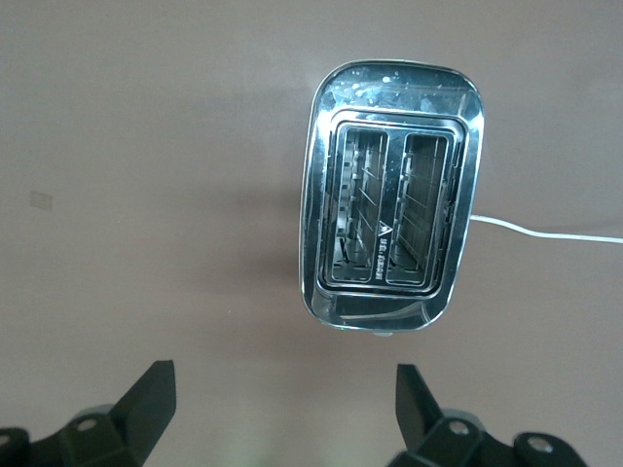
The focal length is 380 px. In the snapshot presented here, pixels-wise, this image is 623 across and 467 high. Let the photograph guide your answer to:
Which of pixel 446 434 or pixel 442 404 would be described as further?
pixel 442 404

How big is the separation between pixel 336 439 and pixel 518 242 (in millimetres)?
429

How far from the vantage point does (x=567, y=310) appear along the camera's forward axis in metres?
0.568

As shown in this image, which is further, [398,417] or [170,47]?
[170,47]

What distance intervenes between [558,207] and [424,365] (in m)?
0.304

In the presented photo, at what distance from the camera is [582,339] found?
581mm

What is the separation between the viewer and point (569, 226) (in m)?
0.534

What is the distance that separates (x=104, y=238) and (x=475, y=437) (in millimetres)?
554

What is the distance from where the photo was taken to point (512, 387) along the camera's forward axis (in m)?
0.604

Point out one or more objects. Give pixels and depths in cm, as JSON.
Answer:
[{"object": "toaster", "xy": [389, 233], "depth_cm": 34.8}]

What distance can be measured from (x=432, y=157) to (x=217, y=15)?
0.323 meters

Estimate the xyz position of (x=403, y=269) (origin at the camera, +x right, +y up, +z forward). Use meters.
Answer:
(0.092, -0.035, 0.389)

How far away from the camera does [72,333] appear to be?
0.572 metres

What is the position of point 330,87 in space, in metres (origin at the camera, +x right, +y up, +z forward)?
(0.014, 0.124, 0.316)

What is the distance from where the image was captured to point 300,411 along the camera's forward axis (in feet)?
2.009

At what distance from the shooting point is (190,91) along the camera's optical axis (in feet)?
1.588

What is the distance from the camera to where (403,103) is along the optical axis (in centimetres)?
31.4

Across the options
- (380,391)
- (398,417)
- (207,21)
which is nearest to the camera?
(398,417)
